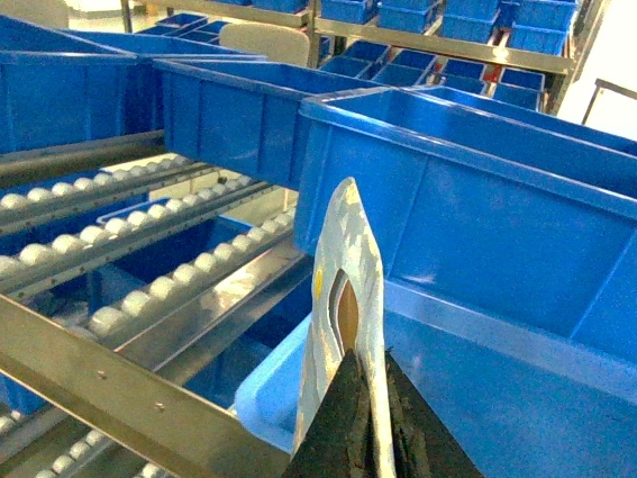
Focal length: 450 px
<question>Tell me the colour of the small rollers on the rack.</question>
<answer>The small rollers are white.</answer>
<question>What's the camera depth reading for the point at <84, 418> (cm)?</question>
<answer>33.4</answer>
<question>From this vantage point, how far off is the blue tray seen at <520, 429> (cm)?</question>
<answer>35.9</answer>
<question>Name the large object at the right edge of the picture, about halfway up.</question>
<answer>A blue plastic bin.</answer>
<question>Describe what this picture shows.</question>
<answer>A gripper holds a pale, flat item with a hole in it in front of blue plastic bins and metal racks fitted with white rollers.</answer>
